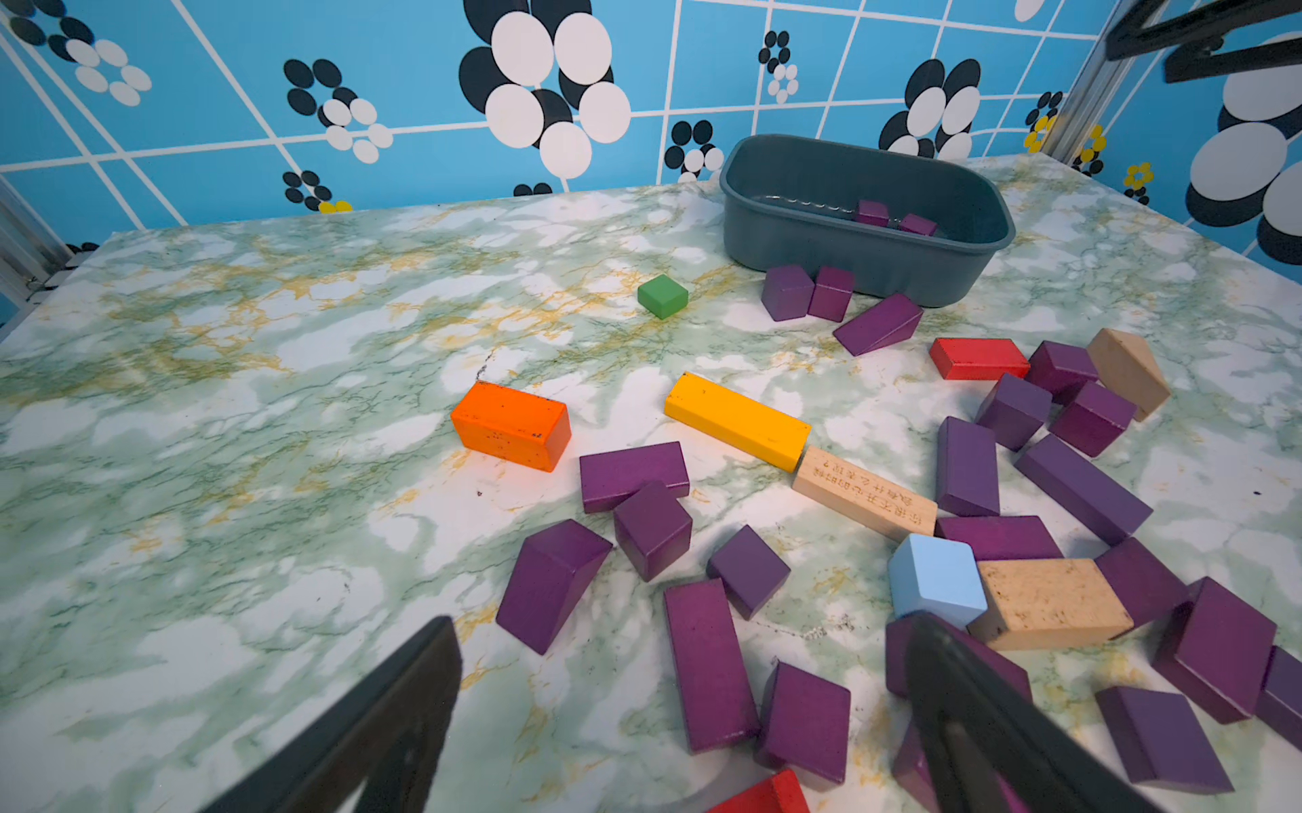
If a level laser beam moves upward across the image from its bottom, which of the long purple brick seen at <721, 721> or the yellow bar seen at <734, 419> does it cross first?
The long purple brick.
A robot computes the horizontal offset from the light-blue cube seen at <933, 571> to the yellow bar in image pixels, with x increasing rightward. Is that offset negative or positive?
Negative.
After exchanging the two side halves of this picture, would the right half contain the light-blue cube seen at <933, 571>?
No.
